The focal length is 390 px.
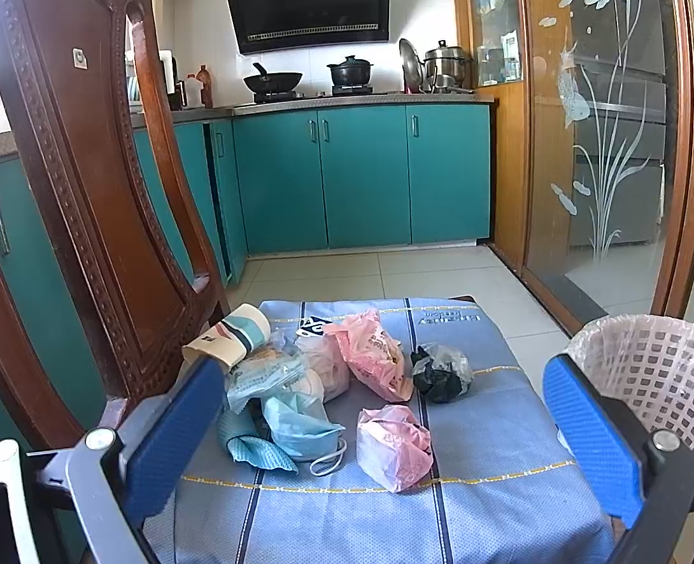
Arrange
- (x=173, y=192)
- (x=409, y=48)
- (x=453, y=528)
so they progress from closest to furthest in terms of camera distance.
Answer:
(x=453, y=528) < (x=173, y=192) < (x=409, y=48)

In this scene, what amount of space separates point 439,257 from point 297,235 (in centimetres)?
73.6

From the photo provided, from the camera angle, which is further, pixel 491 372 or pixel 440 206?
pixel 440 206

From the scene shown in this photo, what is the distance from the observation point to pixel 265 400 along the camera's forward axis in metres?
0.350

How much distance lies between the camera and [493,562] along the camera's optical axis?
23.6 cm

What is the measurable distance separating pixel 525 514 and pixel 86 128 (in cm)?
53.8

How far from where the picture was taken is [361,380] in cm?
42.7

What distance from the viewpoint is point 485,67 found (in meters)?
1.887

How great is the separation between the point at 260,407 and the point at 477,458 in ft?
0.729

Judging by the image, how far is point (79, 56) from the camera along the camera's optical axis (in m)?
0.285

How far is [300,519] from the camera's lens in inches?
11.64

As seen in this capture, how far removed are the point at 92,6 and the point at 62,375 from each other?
1.869 feet

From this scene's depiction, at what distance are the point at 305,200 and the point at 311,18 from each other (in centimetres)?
109.0

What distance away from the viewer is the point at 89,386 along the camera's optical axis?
1.850ft

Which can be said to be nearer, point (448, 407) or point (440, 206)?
point (448, 407)

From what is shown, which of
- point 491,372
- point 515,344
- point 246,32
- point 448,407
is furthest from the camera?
point 246,32

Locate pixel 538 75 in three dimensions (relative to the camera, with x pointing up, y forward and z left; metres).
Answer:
(0.775, 1.198, -0.716)

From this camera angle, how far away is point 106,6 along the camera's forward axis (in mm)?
324

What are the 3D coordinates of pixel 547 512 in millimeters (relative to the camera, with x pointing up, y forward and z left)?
(-200, 257, -162)

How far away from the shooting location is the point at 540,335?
1.235 metres

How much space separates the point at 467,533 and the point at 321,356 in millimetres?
238

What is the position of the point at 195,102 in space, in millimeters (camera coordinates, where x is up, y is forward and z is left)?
(995, 1946, 891)
